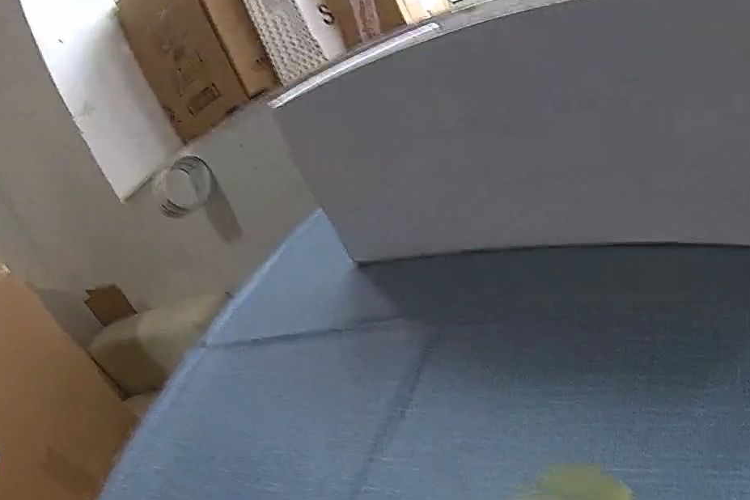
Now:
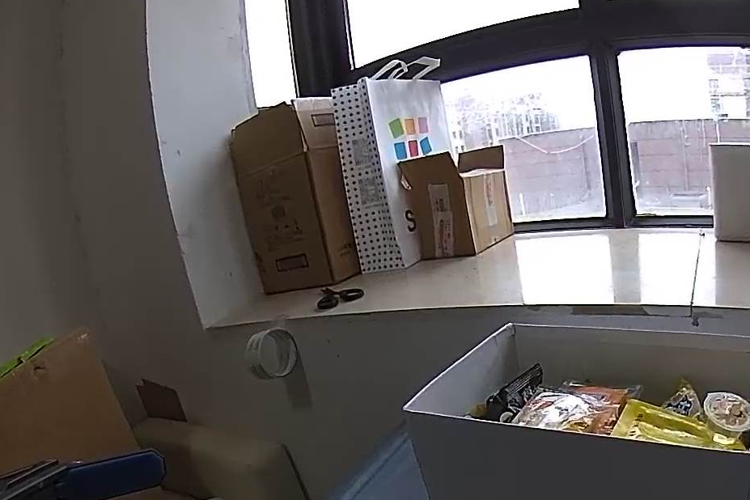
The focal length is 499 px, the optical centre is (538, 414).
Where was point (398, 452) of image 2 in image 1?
[314, 220]
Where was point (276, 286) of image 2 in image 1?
[193, 130]
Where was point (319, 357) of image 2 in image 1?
[234, 169]
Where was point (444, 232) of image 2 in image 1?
[366, 12]
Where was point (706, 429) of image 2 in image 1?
hidden
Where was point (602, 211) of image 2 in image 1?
out of view
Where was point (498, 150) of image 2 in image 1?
out of view
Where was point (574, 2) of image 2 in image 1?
out of view
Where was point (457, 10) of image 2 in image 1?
out of view
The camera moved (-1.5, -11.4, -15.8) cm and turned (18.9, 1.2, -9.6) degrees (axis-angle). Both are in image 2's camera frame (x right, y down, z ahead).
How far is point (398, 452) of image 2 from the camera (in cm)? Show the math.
Match in image 1: (314, 220)
Lens distortion: too large to triangulate
Estimated depth ≈ 58.2 cm
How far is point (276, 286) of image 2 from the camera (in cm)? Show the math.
Match in image 1: (193, 130)
Lens distortion: too large to triangulate
Estimated depth ≈ 95.9 cm
